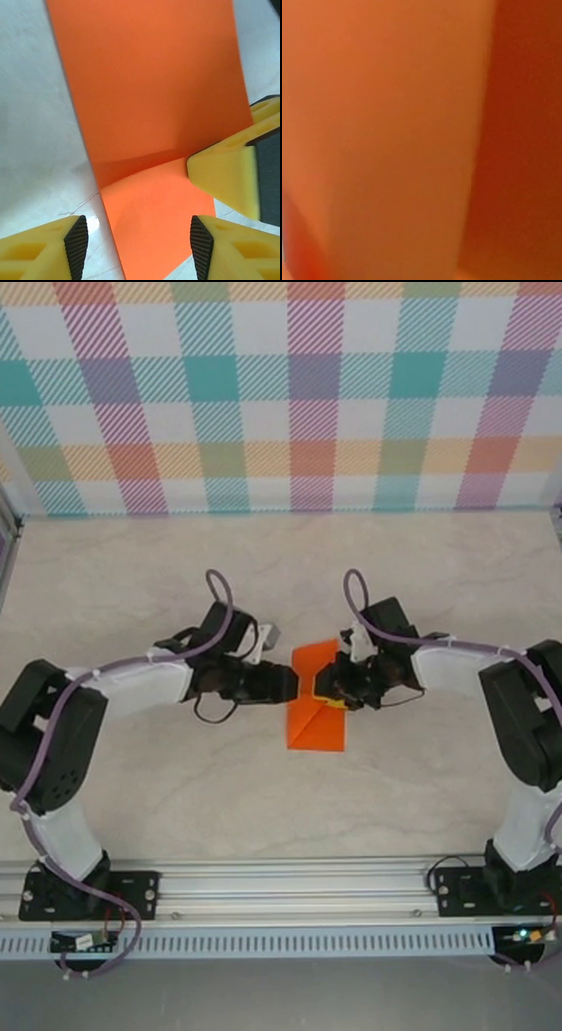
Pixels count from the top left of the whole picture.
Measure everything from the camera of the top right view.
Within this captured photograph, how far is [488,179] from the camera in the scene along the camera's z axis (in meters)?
0.09

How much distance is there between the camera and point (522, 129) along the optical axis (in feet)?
0.28

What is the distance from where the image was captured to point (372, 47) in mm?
89

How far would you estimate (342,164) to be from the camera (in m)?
0.10

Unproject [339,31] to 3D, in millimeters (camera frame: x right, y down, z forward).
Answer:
(-16, -21, 92)

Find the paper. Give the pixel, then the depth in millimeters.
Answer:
[376, 98], 90 millimeters

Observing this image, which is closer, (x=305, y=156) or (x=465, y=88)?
(x=465, y=88)

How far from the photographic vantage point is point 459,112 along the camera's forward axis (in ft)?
0.28

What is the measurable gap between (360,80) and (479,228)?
3.7 centimetres

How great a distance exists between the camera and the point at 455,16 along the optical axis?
81 mm

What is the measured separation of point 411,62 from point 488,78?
0.01 m

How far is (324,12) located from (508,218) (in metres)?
0.05

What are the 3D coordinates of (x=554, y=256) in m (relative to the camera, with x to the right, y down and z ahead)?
(0.023, 0.021, 0.089)

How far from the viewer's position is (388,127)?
0.09m

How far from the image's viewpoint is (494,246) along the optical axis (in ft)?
0.32

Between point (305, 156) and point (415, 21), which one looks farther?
point (305, 156)
